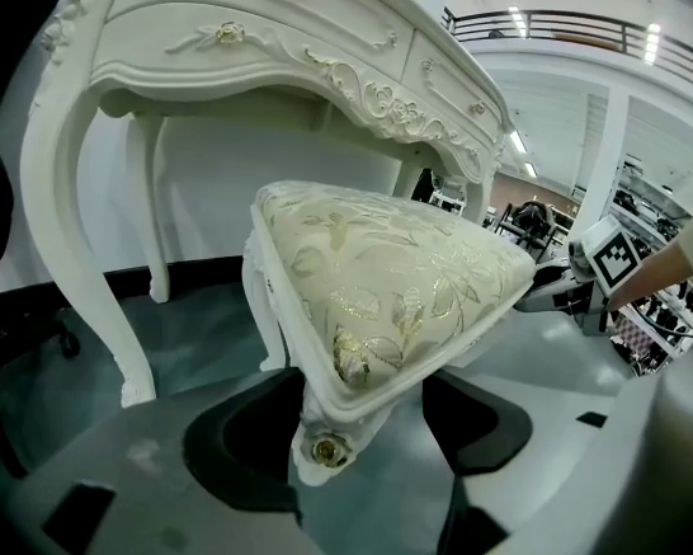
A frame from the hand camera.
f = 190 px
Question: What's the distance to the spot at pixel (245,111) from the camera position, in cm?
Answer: 39.5

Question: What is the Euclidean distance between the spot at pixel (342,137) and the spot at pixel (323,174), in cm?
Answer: 14.6

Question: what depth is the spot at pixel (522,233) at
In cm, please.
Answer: 119.5

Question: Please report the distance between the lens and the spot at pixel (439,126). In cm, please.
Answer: 28.3

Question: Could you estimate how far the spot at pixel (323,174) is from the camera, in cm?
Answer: 64.2

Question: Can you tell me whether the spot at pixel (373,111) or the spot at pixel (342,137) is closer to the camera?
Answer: spot at pixel (373,111)

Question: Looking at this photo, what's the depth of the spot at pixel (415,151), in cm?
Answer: 64.3

